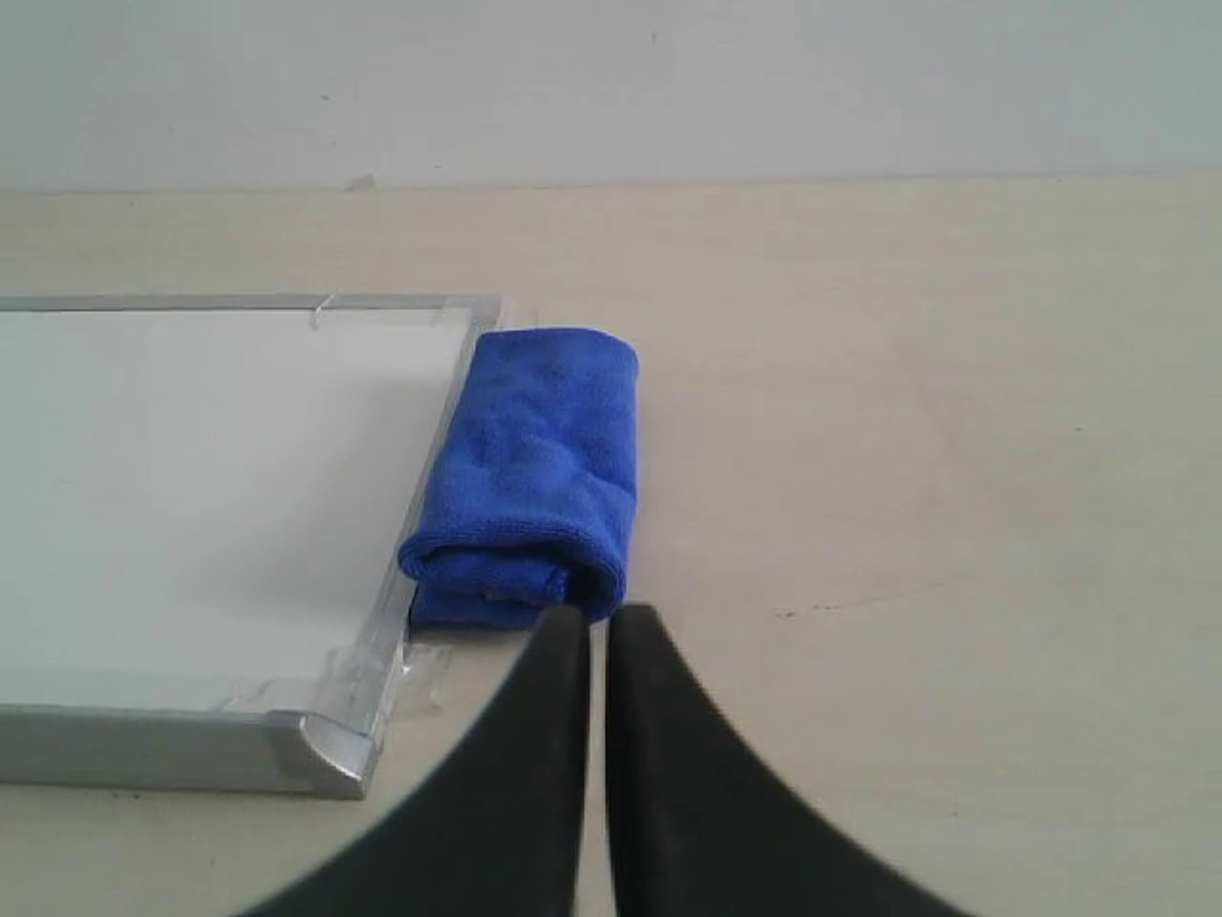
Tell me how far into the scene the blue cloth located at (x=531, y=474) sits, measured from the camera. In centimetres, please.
36.4 cm, roughly.
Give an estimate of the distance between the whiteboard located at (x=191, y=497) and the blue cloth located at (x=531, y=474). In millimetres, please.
Around 160 mm, point to point.
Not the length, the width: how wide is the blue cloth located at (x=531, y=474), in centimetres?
I'd put it at 8.4 cm.
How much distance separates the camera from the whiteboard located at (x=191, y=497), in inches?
The camera is 16.2 in from the whiteboard located at (x=191, y=497).
